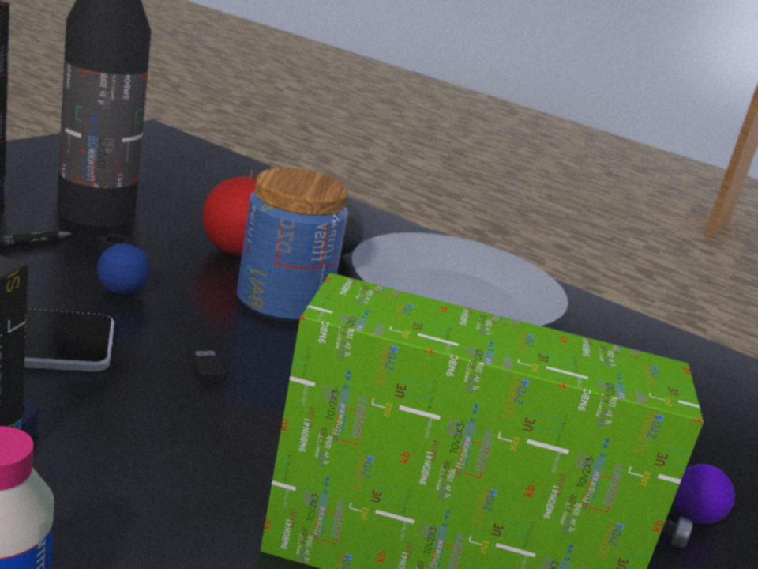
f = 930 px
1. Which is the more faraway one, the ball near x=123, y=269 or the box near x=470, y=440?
Between the ball near x=123, y=269 and the box near x=470, y=440, the more distant from the lens is the ball.
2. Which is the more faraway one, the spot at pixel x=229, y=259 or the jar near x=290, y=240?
Between the spot at pixel x=229, y=259 and the jar near x=290, y=240, the more distant from the lens is the spot at pixel x=229, y=259.
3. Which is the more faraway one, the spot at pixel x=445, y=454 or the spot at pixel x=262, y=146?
Between the spot at pixel x=445, y=454 and the spot at pixel x=262, y=146, the more distant from the lens is the spot at pixel x=262, y=146.
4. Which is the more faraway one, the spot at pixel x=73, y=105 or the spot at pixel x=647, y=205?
Between the spot at pixel x=73, y=105 and the spot at pixel x=647, y=205, the more distant from the lens is the spot at pixel x=647, y=205.
